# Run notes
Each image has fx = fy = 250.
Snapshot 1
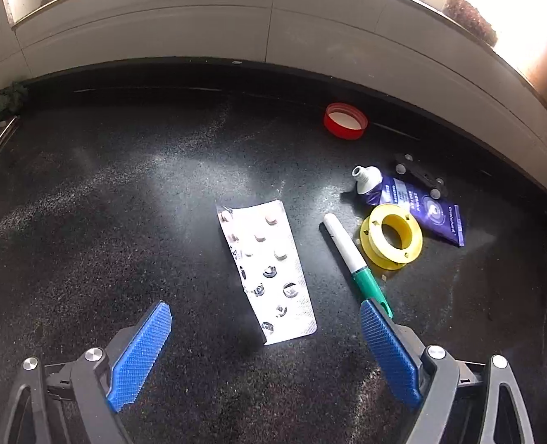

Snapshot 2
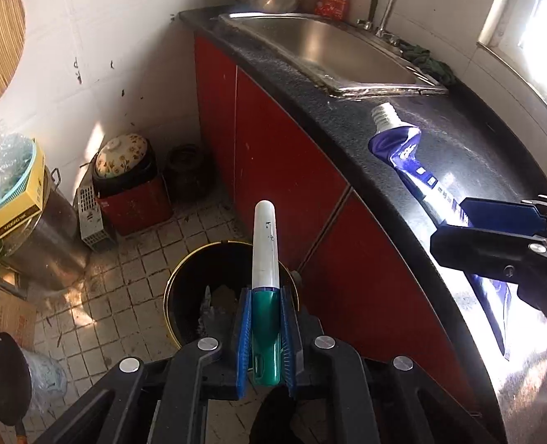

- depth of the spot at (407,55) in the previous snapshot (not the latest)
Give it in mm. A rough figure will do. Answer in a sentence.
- In camera coordinates, the spot at (407,55) in the previous snapshot (not the latest) has a depth of 215 millimetres.
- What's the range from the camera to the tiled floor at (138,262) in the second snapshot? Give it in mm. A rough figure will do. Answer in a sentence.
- The camera is separated from the tiled floor at (138,262) in the second snapshot by 936 millimetres.
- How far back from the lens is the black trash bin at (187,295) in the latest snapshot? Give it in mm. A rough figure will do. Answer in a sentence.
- The black trash bin at (187,295) in the latest snapshot has a depth from the camera of 512 millimetres.
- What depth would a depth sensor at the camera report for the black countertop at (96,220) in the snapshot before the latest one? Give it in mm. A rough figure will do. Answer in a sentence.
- Along the camera's viewing axis, the black countertop at (96,220) in the snapshot before the latest one is 187 millimetres out.
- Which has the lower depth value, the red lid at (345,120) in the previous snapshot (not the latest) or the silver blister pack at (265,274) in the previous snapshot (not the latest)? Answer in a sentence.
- The red lid at (345,120) in the previous snapshot (not the latest) and the silver blister pack at (265,274) in the previous snapshot (not the latest) differ in depth, and the closer of them is the silver blister pack.
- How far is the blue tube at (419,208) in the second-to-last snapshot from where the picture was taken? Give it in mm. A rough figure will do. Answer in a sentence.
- The blue tube at (419,208) in the second-to-last snapshot lies at roughly 221 millimetres from the camera.
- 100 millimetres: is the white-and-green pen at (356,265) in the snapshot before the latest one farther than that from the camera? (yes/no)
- yes
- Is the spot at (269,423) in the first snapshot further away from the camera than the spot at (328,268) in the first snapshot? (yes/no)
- no
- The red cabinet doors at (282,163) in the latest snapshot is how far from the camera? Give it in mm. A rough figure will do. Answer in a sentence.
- The camera's distance to the red cabinet doors at (282,163) in the latest snapshot comes out to 496 millimetres.
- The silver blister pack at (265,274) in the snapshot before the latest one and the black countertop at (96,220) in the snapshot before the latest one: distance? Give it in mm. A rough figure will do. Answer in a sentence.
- Going straight from the silver blister pack at (265,274) in the snapshot before the latest one to the black countertop at (96,220) in the snapshot before the latest one covers 158 millimetres.
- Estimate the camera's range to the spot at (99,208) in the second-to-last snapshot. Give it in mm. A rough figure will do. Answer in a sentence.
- The range from the camera to the spot at (99,208) in the second-to-last snapshot is 193 millimetres.
